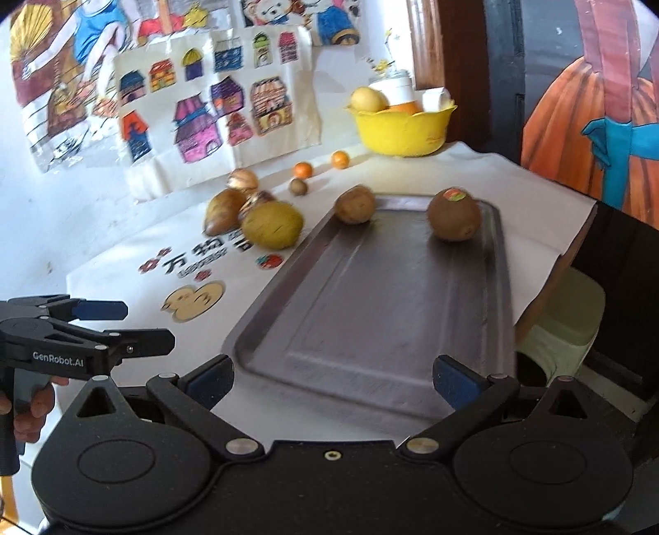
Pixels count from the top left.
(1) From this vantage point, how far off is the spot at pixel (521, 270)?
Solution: 26.0 centimeters
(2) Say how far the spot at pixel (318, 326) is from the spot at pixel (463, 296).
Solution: 12.5 centimeters
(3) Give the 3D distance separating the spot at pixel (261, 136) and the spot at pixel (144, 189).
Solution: 22.3 centimeters
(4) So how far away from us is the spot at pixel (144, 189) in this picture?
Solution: 40.7 centimeters
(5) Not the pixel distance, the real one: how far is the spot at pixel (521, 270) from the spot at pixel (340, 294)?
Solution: 17.9 centimeters
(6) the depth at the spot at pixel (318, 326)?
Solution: 24.6 centimeters
